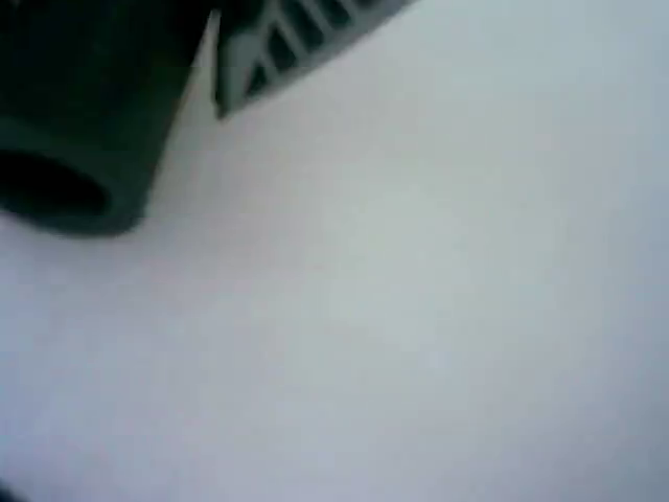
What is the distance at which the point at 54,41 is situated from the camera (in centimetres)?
6.3

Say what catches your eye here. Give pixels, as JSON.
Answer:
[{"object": "sleeve", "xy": [79, 137]}]
